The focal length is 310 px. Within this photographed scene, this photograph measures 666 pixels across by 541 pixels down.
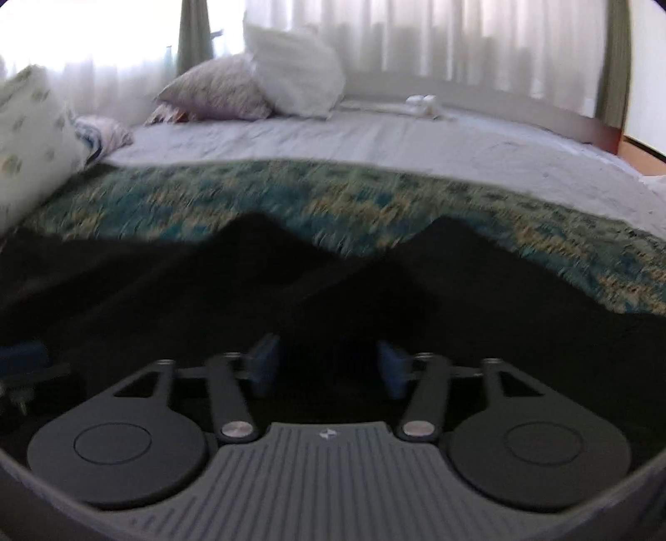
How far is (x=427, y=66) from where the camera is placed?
3.891 feet

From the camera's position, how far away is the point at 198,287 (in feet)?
0.60

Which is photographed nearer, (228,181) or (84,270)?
(84,270)

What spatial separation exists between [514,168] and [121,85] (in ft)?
5.00

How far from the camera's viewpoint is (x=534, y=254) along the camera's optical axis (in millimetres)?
268

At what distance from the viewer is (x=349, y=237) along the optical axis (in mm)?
283

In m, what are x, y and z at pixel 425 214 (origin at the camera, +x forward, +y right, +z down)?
(0.326, 0.102, -0.053)

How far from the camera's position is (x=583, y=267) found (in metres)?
0.25

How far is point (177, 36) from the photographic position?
1.14 meters

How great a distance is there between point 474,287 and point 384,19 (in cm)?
147.2

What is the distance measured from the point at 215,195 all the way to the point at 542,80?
61.67 inches

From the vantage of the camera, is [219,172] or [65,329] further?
[219,172]

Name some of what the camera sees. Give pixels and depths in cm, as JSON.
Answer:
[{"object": "bedspread", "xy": [333, 196], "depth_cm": 35.6}, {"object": "pants", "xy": [250, 283], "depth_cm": 18.8}]

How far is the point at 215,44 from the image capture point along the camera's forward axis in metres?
1.28

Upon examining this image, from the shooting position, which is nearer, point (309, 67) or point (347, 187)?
point (347, 187)

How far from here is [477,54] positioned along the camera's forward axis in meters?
1.09

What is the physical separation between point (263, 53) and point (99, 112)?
2.657ft

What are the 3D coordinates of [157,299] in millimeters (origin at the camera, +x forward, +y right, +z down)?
(172, -107, 22)
